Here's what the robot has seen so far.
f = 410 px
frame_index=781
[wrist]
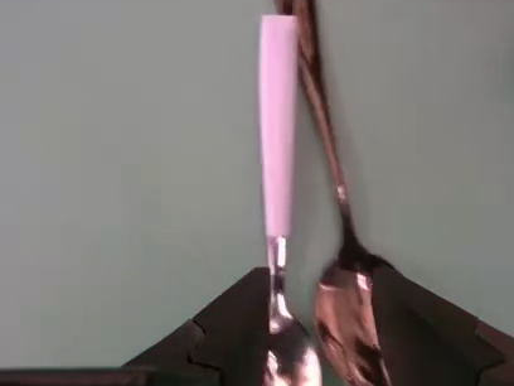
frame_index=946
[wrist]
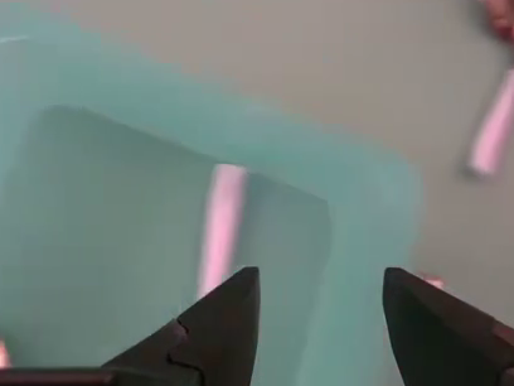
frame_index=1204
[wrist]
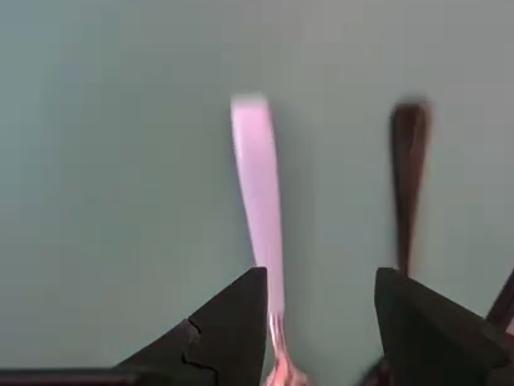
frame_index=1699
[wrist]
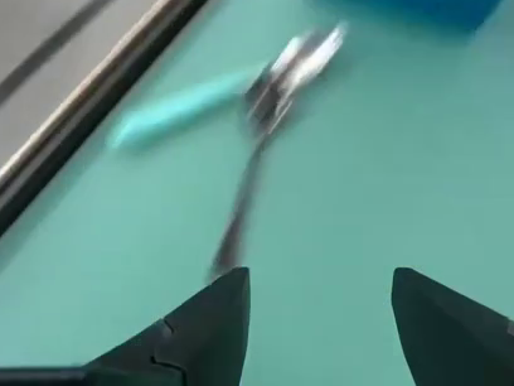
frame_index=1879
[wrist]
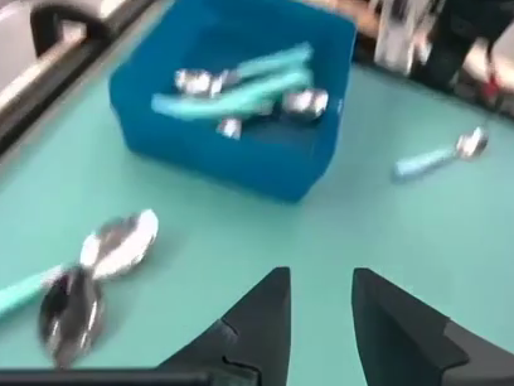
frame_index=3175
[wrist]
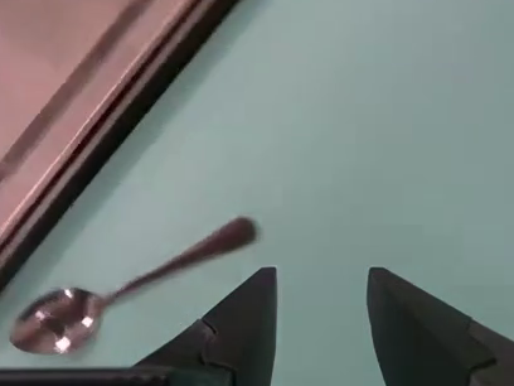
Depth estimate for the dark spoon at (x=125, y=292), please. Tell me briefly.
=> Estimated at 26.0 centimetres.
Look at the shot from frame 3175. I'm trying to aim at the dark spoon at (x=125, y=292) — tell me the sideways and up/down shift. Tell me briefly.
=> Just 11.3 centimetres left and 8.1 centimetres down.
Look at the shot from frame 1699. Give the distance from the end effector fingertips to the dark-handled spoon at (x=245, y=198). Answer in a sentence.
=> It measures 19.8 centimetres.
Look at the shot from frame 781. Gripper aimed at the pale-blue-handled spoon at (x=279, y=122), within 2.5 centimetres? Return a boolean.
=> False
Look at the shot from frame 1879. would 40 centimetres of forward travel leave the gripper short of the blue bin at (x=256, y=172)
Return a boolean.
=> False
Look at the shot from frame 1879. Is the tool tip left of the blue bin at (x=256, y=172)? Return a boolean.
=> False
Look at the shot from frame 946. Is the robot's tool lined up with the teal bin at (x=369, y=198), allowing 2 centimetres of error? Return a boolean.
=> False
